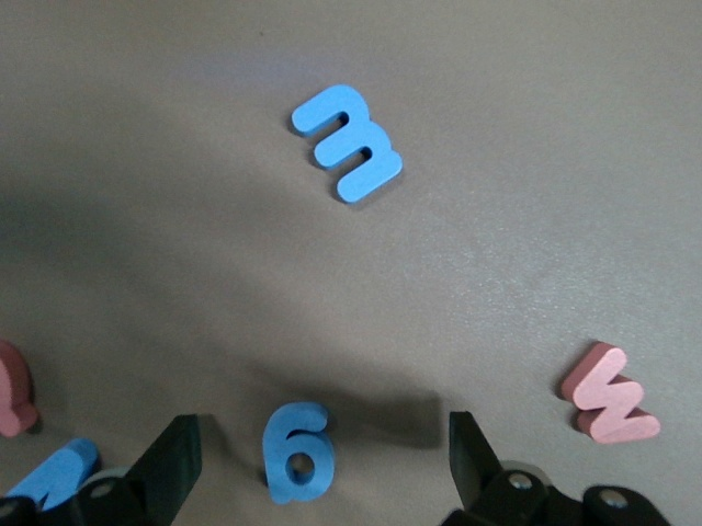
Estimate the distance between the fingertips and the small blue toy letter seen at (340, 101). Roughly is fine.
=> about 12 cm
